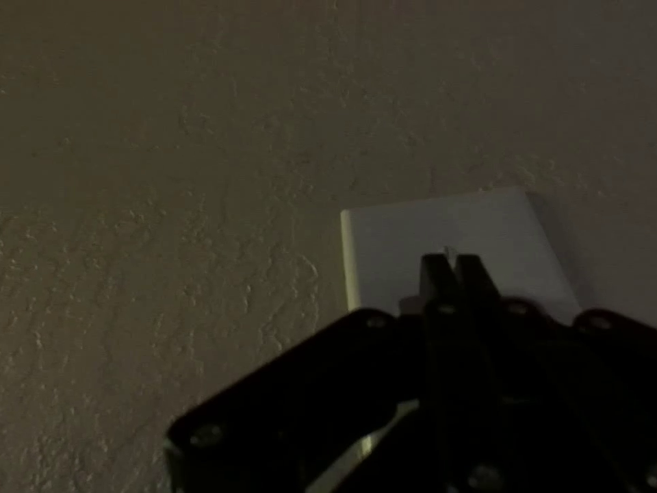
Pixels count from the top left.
Query: What depth would a depth sensor at the camera report for pixel (404, 77)? (in inches)
Result: About 11.5 inches.
Query: What depth would a depth sensor at the camera report for pixel (46, 33)? (in inches)
Result: About 15.7 inches.
Query: What depth would a depth sensor at the camera report for pixel (400, 25)? (in inches)
Result: About 13.2 inches.
